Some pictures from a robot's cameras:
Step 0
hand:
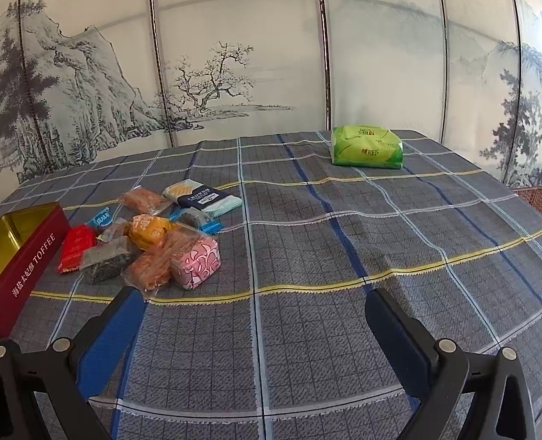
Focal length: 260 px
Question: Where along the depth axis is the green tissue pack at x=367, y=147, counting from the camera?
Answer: The camera sees the green tissue pack at x=367, y=147 at a depth of 43.8 cm.

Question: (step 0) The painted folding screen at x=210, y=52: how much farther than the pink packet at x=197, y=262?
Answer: The painted folding screen at x=210, y=52 is more remote from the camera than the pink packet at x=197, y=262 by 39.8 cm.

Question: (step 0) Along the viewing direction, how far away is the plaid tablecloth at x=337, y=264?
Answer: Judging by eye, the plaid tablecloth at x=337, y=264 is 25.8 cm from the camera.

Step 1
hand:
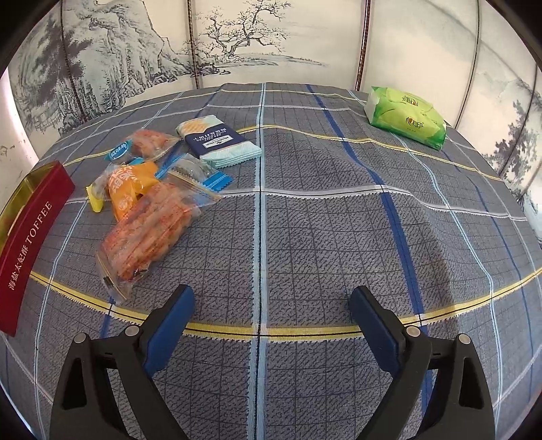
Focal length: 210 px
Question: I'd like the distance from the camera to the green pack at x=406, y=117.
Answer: The green pack at x=406, y=117 appears at a camera distance of 23.2 cm.

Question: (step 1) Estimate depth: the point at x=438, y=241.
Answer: From where the picture was taken, the point at x=438, y=241 is about 13.3 cm away.

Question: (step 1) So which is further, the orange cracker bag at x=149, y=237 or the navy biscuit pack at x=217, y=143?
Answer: Of the orange cracker bag at x=149, y=237 and the navy biscuit pack at x=217, y=143, the more distant from the viewpoint is the navy biscuit pack.

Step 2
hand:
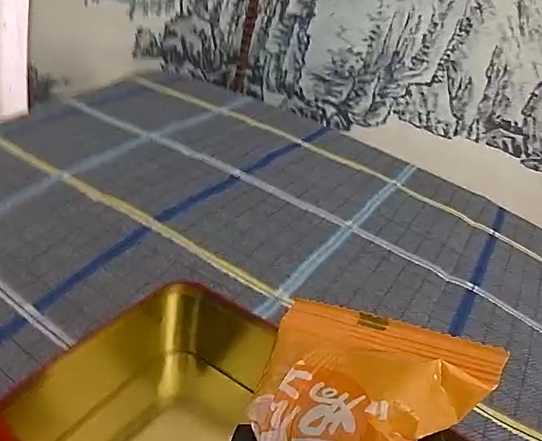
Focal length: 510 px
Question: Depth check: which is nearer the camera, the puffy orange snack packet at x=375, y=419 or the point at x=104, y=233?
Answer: Out of the puffy orange snack packet at x=375, y=419 and the point at x=104, y=233, closest to the camera is the puffy orange snack packet at x=375, y=419.

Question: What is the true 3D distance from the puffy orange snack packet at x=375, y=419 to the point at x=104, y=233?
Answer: The distance separating the puffy orange snack packet at x=375, y=419 and the point at x=104, y=233 is roughly 27.1 cm.

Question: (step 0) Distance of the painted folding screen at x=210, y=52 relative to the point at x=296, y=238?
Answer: Measured in 3D, the distance from the point at x=296, y=238 to the painted folding screen at x=210, y=52 is 64.1 cm.

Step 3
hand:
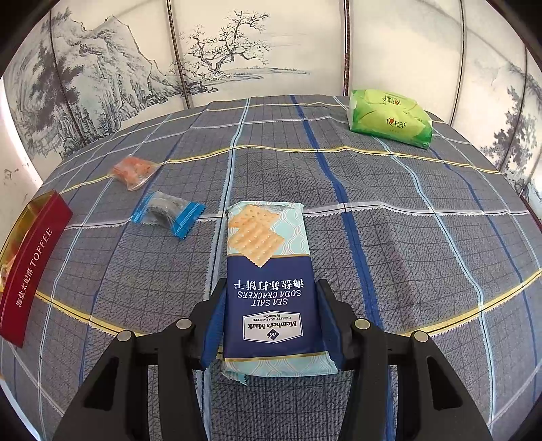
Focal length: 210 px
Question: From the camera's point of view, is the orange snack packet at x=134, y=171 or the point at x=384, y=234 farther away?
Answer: Checking the point at x=384, y=234 against the orange snack packet at x=134, y=171, the farther from the camera turns out to be the orange snack packet at x=134, y=171.

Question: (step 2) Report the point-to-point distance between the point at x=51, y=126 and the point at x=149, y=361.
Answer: Taking depth into account, the point at x=51, y=126 and the point at x=149, y=361 are 32.3 cm apart.

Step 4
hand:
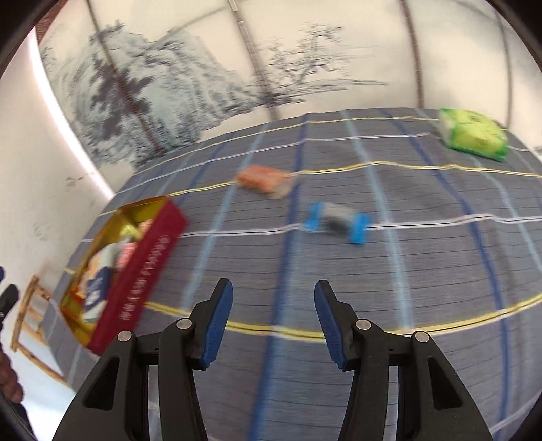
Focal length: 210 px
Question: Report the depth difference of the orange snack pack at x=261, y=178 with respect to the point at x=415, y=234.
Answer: Relative to the camera, the orange snack pack at x=261, y=178 is deeper than the point at x=415, y=234 by 11.2 cm.

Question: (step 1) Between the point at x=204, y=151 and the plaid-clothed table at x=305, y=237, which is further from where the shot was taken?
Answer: Between the plaid-clothed table at x=305, y=237 and the point at x=204, y=151, the greater distance from the camera belongs to the point at x=204, y=151.

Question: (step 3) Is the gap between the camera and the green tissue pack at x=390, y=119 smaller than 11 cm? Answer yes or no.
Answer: No.

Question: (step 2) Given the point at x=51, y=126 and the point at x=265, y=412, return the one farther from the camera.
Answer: Of the point at x=51, y=126 and the point at x=265, y=412, the camera is farther from the point at x=51, y=126.

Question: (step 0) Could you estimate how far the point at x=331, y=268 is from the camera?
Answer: From where the picture was taken, the point at x=331, y=268 is about 25.4 cm away.

